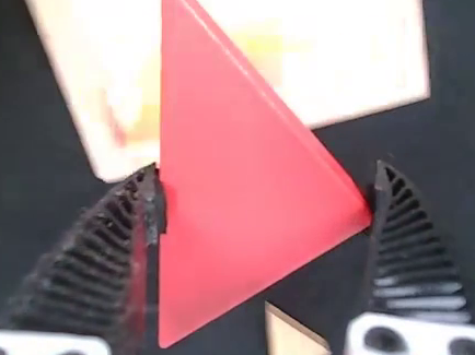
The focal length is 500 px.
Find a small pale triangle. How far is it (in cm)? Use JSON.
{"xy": [291, 354], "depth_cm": 21.4}
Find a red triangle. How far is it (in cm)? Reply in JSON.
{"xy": [236, 177], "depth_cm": 12.5}
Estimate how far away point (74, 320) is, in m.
0.081
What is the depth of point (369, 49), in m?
0.177
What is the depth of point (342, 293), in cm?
21.1
